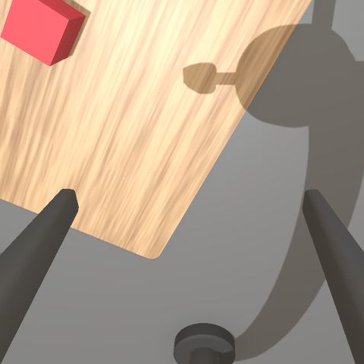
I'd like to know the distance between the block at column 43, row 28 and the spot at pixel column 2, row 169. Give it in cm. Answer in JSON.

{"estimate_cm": 18.5}

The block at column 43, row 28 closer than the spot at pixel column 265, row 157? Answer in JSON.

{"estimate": true}

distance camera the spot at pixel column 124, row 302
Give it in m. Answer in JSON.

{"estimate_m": 0.502}

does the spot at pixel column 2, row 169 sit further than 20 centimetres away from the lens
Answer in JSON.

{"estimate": true}

